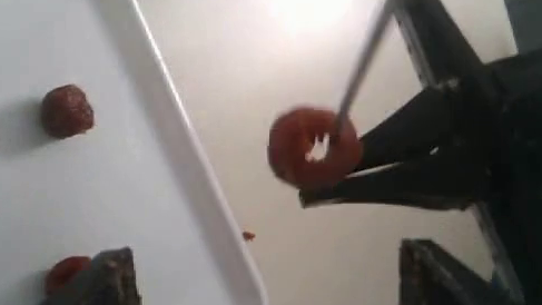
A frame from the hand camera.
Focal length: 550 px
In the pointing direction, the distance still to close between the jaws and the white tray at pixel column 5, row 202 is 4.6 in.
To bring the tool in line with the white tray, nudge it left.
